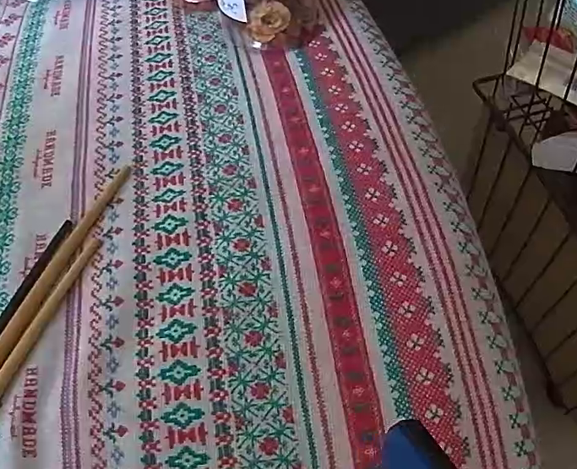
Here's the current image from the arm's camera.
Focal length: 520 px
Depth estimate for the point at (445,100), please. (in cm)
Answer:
The point at (445,100) is at a depth of 68.0 centimetres.
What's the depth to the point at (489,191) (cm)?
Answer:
Relative to the camera, the point at (489,191) sits at a depth of 46.2 centimetres.
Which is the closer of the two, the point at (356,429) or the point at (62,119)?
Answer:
Comparing the point at (356,429) and the point at (62,119), the smaller distance from the camera belongs to the point at (356,429).
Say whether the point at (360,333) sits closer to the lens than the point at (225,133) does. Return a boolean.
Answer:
true
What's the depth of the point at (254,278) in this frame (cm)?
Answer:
The image puts the point at (254,278) at a depth of 21.9 centimetres.
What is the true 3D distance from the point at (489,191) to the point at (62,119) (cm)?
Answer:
The distance from the point at (489,191) to the point at (62,119) is 36.8 centimetres.
